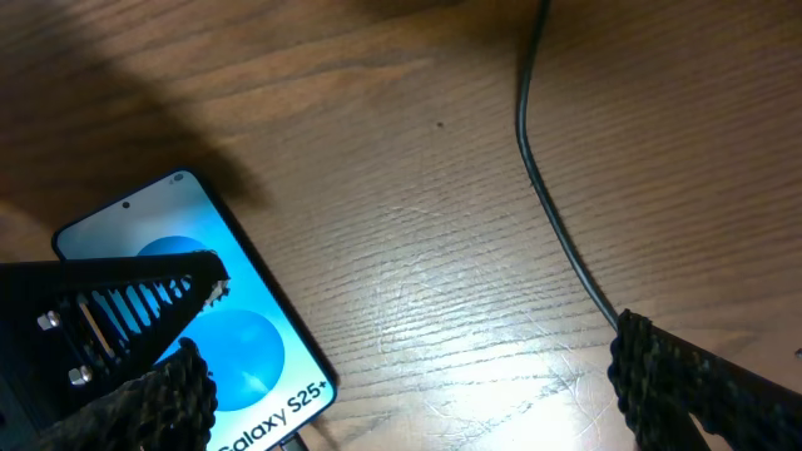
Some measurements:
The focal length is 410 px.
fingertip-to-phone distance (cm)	17.6
